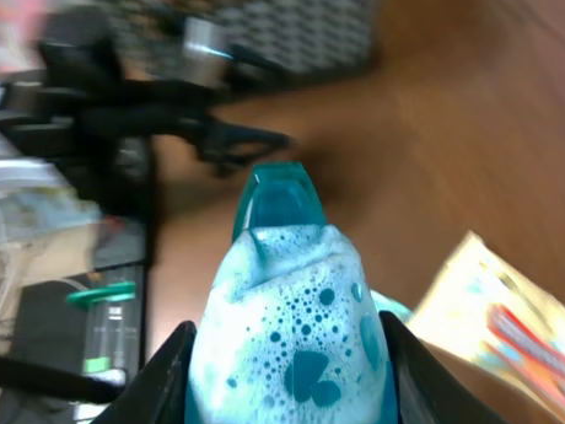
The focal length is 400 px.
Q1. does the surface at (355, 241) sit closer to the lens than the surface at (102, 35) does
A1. no

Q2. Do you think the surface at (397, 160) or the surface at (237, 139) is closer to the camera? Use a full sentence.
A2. Of the surface at (237, 139) and the surface at (397, 160), the one nearer the lens is the surface at (237, 139).

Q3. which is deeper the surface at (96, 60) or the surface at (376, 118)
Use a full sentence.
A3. Between the surface at (96, 60) and the surface at (376, 118), the greater distance from the camera belongs to the surface at (376, 118).

